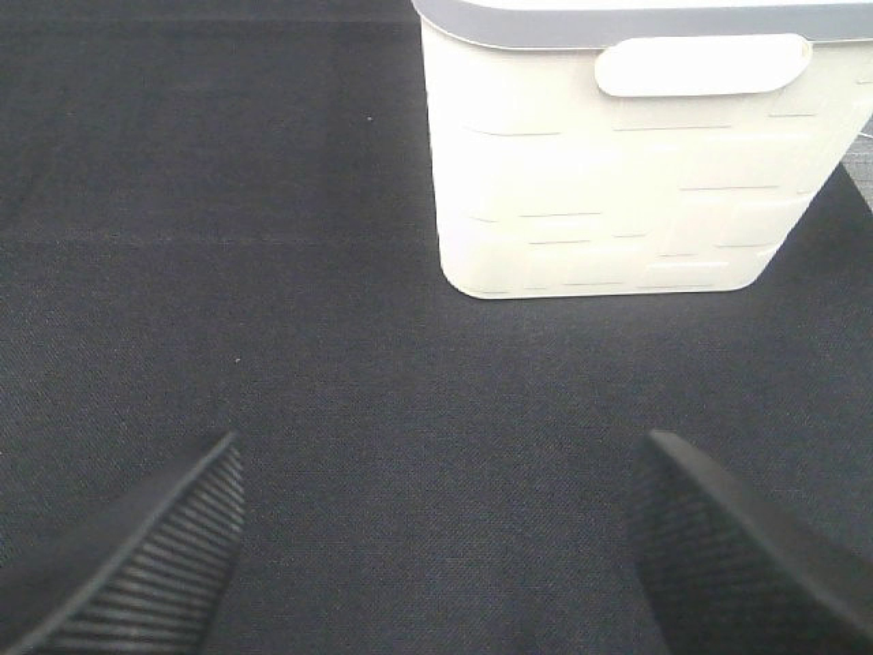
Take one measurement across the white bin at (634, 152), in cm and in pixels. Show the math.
True span ~ 19.7 cm
Opposite edges: (431, 149), (847, 149)
Span in the image = 847 - 431 = 416 px
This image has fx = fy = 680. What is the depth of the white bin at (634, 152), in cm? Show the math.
Depth = focal length * true span / span in the image = 680 * 19.7 / 416 = 32.2 cm
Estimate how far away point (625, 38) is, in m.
0.263
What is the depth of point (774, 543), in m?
0.079
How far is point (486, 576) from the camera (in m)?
0.323
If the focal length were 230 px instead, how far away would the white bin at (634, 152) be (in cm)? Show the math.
Depth = focal length * true span / span in the image = 230 * 19.7 / 416 = 10.9 cm
